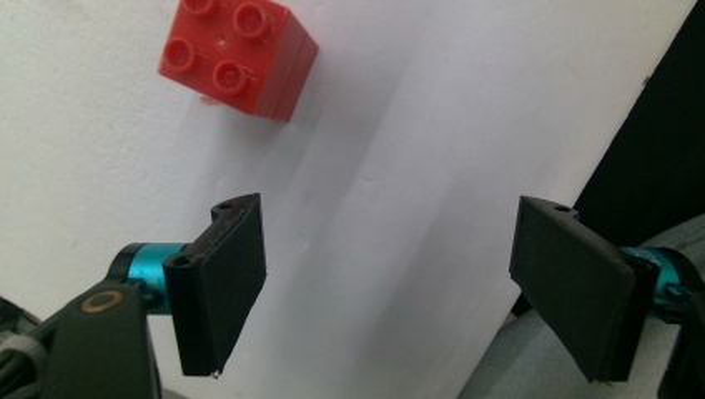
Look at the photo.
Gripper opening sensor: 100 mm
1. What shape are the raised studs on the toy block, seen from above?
Round, like short cylinders.
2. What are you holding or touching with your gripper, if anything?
I'm not holding anything between my jaws.
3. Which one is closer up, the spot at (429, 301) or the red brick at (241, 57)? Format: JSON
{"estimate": "red brick at (241, 57)"}
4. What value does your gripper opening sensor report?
100 mm
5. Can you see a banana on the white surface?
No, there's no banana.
